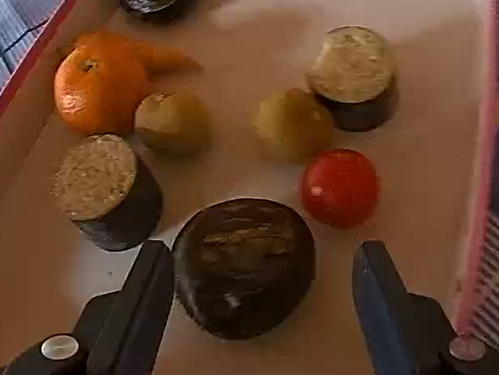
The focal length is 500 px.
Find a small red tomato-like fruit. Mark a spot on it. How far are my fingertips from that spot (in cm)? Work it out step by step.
Where the fingertips would meet: pixel (266, 257), depth ≈ 12.9 cm
Small red tomato-like fruit: pixel (337, 185), depth ≈ 14.7 cm
Ahead = object depth - fingertip depth = 14.7 - 12.9 = 1.8 cm
Right of the fingertips ≈ 2.1 cm
Down from the fingertips ≈ -1.7 cm
Straight-line distance = √(ahead² + right² + down²) = √(1.8² + 2.1² + (-1.7)²) = 3.2 cm
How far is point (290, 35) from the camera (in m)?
0.215
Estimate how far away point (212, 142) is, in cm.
18.9
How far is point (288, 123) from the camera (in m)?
0.163
